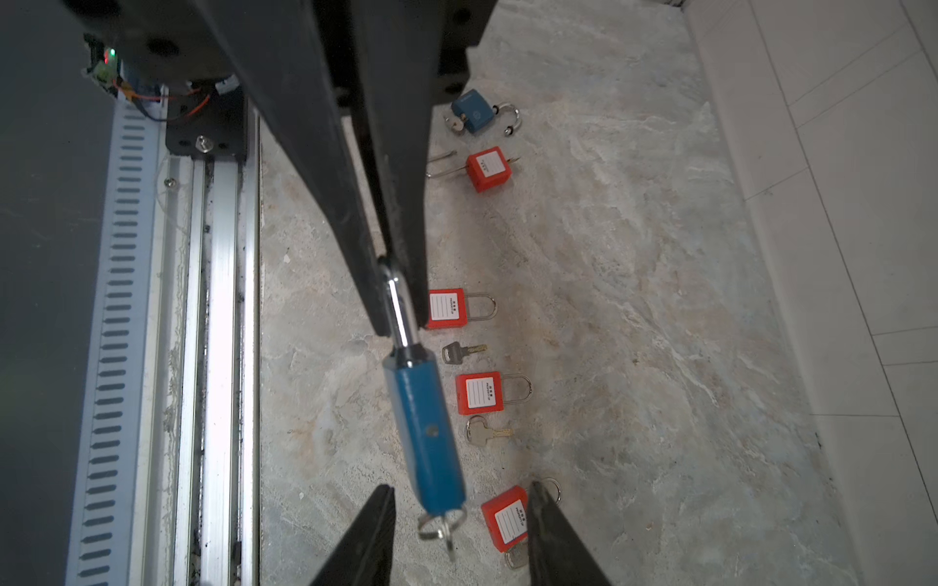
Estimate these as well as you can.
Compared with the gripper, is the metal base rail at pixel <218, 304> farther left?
yes
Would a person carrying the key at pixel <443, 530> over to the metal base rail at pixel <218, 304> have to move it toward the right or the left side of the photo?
left
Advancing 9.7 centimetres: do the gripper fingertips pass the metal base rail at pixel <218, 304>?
no
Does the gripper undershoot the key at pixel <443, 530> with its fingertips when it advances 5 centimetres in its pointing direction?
yes
